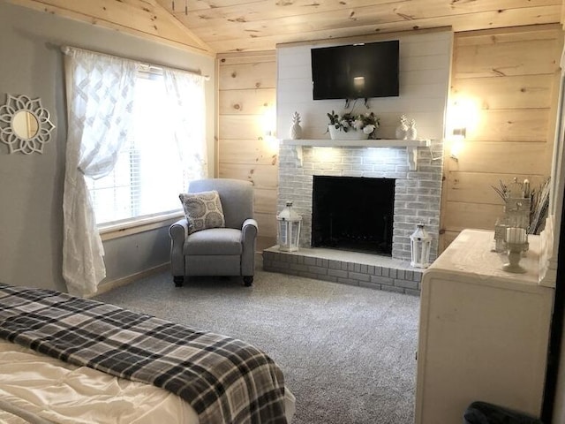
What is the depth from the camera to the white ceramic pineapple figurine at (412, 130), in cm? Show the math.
Edge pixels: (412, 119), (411, 140)
Real span across the view ≈ 19.0 cm
Span in pixels = √((412 − 411)² + (140 − 119)²) = 21 px
Focal length ≈ 480 px
Depth = focal length × real span ÷ span in pixels = 480 × 19.0 ÷ 21 = 434.3 cm
